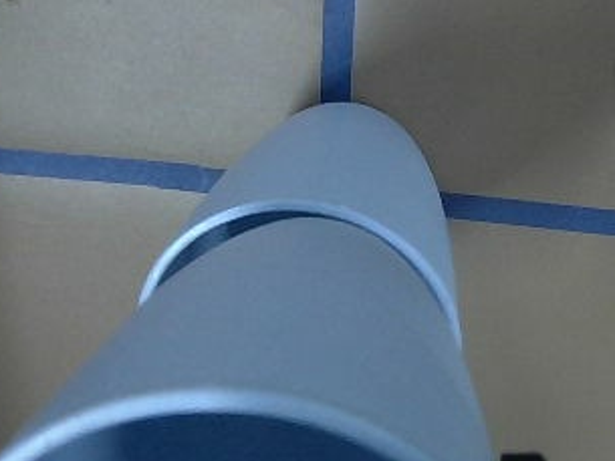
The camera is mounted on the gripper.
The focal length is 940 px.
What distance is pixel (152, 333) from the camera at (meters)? About 0.140 meters
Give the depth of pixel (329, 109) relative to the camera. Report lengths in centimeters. About 29.3 centimeters
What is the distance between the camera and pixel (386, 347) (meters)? About 0.142 meters
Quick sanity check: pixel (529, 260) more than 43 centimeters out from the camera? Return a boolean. False
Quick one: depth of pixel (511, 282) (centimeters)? About 32.6 centimeters
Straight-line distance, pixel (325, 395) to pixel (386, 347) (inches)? About 0.9 inches
